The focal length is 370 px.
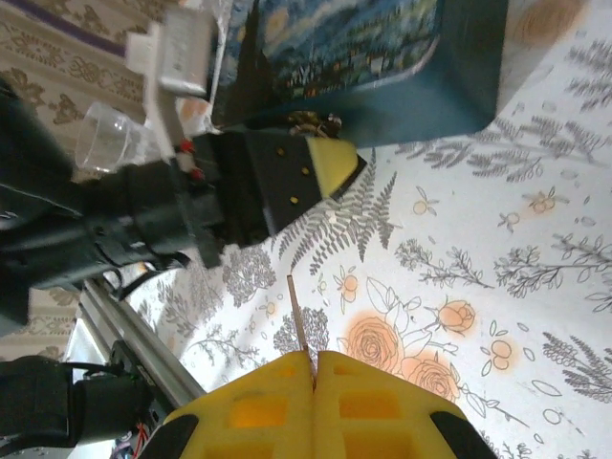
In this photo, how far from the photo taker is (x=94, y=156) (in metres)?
0.442

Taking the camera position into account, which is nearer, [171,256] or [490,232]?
[490,232]

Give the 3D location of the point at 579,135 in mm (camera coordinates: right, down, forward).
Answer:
(126, -44, 172)

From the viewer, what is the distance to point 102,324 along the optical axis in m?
0.552

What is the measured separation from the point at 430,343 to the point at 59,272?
208mm

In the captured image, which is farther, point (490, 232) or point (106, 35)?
point (106, 35)

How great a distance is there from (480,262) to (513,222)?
0.026m

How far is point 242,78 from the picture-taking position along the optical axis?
226 millimetres

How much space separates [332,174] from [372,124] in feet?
0.121

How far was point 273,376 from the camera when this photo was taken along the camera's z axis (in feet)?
0.252

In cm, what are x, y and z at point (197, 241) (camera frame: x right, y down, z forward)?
(-5.5, 0.6, 18.3)

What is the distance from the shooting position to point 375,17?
17.2 centimetres

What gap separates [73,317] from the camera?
649mm

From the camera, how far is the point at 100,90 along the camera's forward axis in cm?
60.5

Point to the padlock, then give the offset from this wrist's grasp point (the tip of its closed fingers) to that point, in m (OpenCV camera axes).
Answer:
(311,123), offset (0.000, -0.095, 0.117)

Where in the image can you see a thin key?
(297, 320)

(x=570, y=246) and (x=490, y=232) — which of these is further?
(x=490, y=232)

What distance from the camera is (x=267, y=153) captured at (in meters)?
0.198

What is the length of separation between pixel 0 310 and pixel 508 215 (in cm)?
26.4
